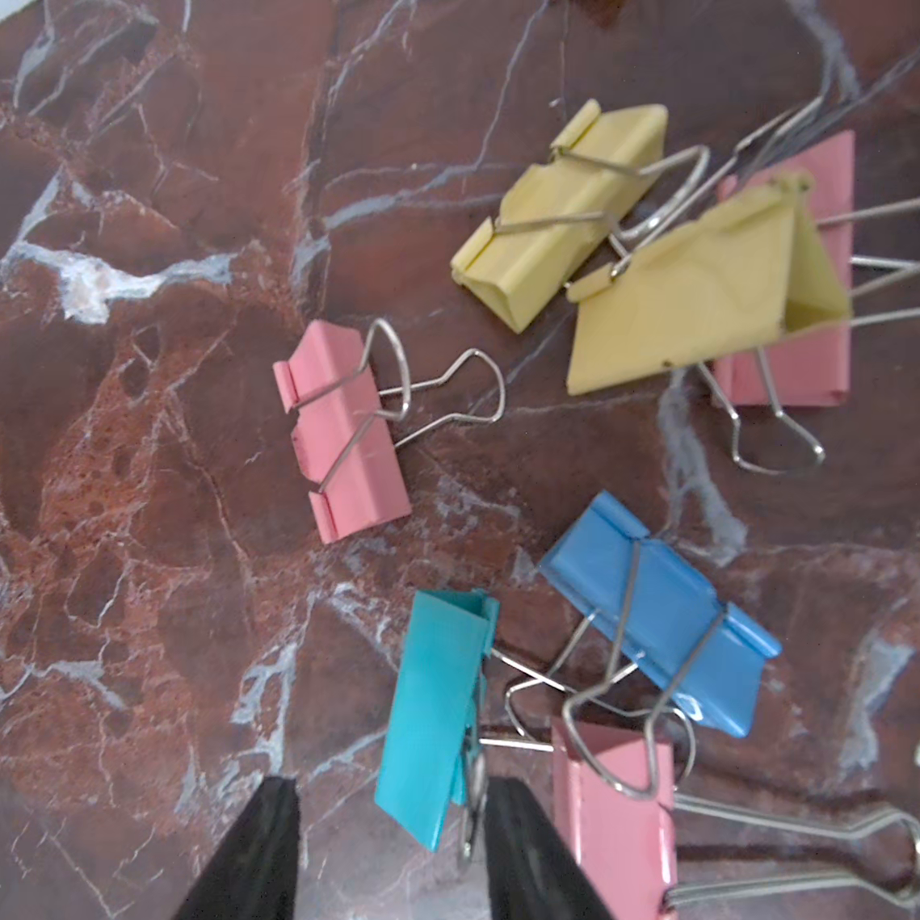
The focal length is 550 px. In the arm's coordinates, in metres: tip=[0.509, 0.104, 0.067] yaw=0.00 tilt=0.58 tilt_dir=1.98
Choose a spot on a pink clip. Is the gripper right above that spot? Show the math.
Pink clip: pixel (360, 499)
Where the gripper would land: (423, 738)
Error right in the picture ≈ -0.019 m
Error up in the picture ≈ 0.051 m
Picture right, in the arm's axes = (cos(yaw), sin(yaw)) = (cos(0.00), sin(0.00)) = (1.000, 0.000)
Picture up, in the arm's axes = (-sin(yaw), cos(yaw)) = (0.000, 1.000)
Move = error right · picture right + error up · picture up = -0.019 · (1.000, 0.000) + 0.051 · (0.000, 1.000) = (-0.019, 0.051) m
Target = tip + move = (0.509, 0.104) + (-0.019, 0.051) = (0.490, 0.155) m
Distance to move = √((-0.019)² + 0.051²) = 0.054 m
Lined up (within 0.02 m)? 0.054 ≥ 0.02, so no
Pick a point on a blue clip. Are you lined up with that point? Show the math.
Blue clip: pixel (678, 607)
Where the gripper would land: (423, 738)
Error right in the picture ≈ 0.056 m
Error up in the picture ≈ 0.028 m
Picture right, in the arm's axes = (cos(yaw), sin(yaw)) = (cos(0.00), sin(0.00)) = (1.000, 0.000)
Picture up, in the arm's axes = (-sin(yaw), cos(yaw)) = (0.000, 1.000)
Move = error right · picture right + error up · picture up = 0.056 · (1.000, 0.000) + 0.028 · (0.000, 1.000) = (0.056, 0.028) m
Target = tip + move = (0.509, 0.104) + (0.056, 0.028) = (0.565, 0.132) m
Distance to move = √(0.056² + 0.028²) = 0.063 m
Lined up (within 0.02 m)? 0.063 ≥ 0.02, so no
